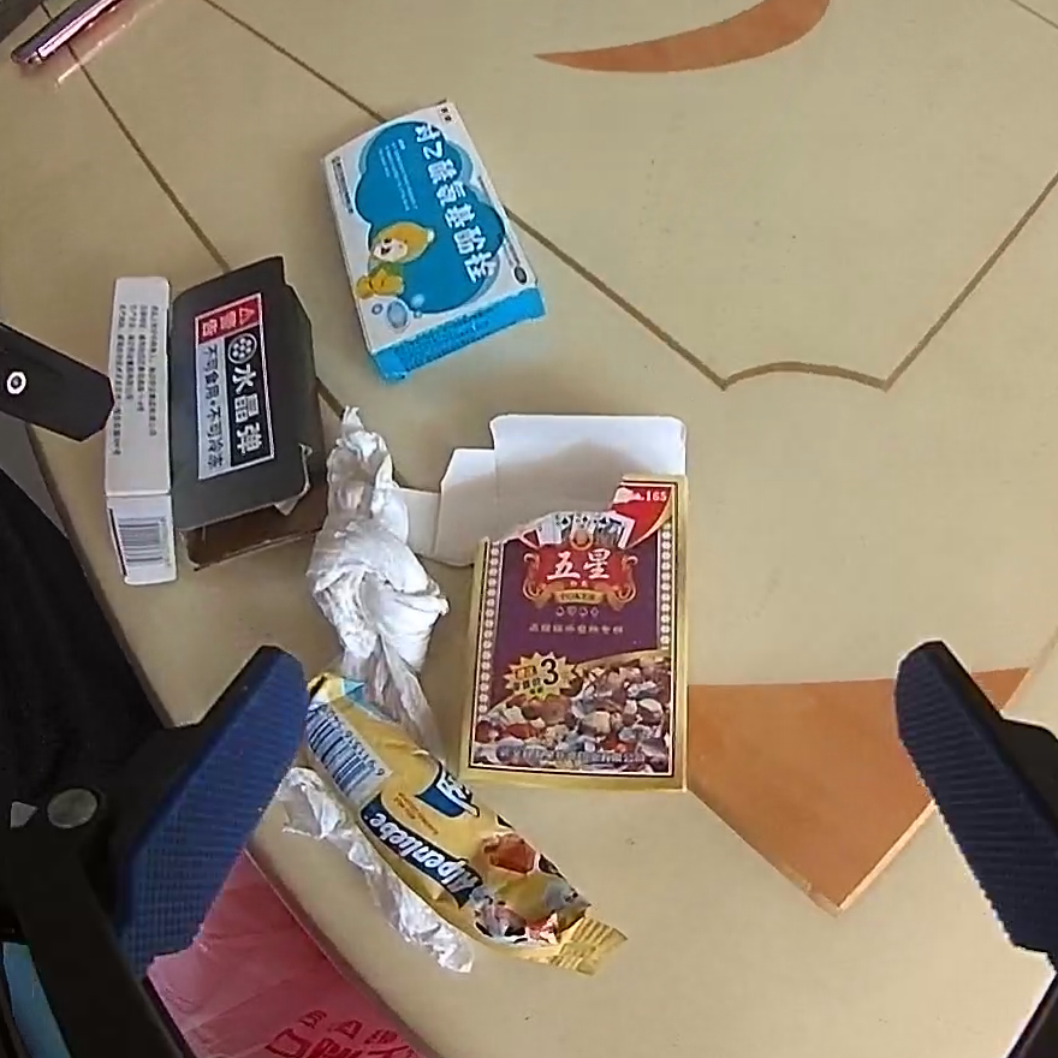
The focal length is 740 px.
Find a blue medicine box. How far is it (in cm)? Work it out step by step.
Position in the image: (438, 269)
Edges: (348, 271), (501, 203)
Apparent span = √((501 − 348)² + (271 − 203)²) = 167 px
True span ≈ 6.1 cm
Depth = focal length × true span ÷ apparent span = 740 × 6.1 ÷ 167 = 27.0 cm
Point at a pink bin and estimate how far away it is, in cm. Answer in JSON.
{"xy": [257, 1002], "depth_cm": 37.2}
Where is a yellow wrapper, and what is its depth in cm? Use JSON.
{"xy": [471, 866], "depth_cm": 16.1}
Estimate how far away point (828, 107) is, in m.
0.30
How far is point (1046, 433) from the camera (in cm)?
23.2
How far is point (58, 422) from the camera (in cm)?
14.6
